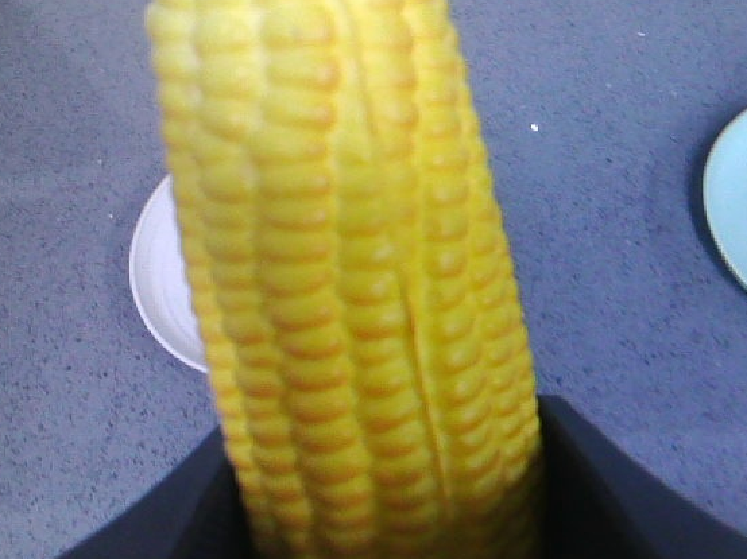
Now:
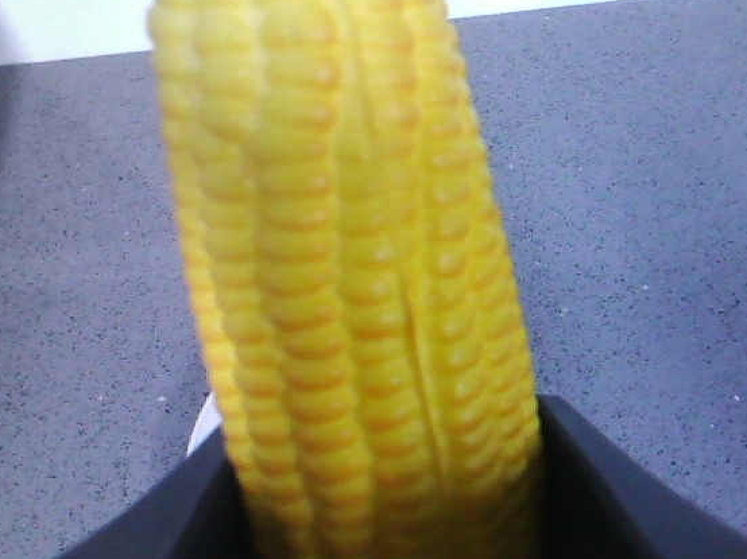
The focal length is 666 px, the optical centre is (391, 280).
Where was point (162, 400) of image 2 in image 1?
[112, 216]
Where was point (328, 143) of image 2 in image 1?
moved
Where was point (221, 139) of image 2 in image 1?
moved
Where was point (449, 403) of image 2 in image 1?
moved
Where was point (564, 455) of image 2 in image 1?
on the gripper
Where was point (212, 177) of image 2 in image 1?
moved
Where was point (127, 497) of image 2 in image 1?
[84, 288]
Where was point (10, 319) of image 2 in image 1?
out of view
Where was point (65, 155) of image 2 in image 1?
[22, 38]
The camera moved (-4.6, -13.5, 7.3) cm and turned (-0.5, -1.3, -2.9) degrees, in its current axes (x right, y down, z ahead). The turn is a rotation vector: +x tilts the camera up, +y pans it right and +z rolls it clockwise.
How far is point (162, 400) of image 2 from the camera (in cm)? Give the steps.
Same point in image 1: (112, 216)
Lens distortion: small
Without the rotation = (112, 216) rotated by (0.5, 1.3, 2.9) degrees = (133, 197)
Disparity in y = 197 - 400 = -203 px
Pixels from centre = 197 - 280 = -83 px
Depth = (focal length * move down - pixels from centre * move ahead) / disparity = (666 * (-13.5) - (-83) * 7.3) / (-203) = (-8991 - (-605.9)) / (-203) = -8385.1 / (-203) = 41.3 cm
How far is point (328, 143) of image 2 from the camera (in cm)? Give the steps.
Same point in image 1: it moved, so can't triangulate
Estimated depth ~ 8.0 cm
